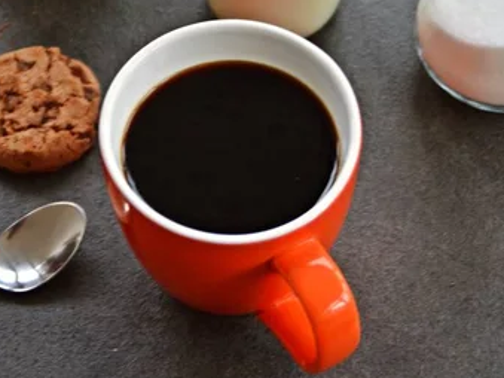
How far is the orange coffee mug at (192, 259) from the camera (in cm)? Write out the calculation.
Endpoints: (300, 38), (302, 368)
Physical span ≈ 17.6 cm
Span in pixels = √((302 − 300)² + (368 − 38)²) = 330 px
Focal length ≈ 1150 px
Depth = focal length × physical span / span in pixels = 1150 × 17.6 / 330 = 61.3 cm
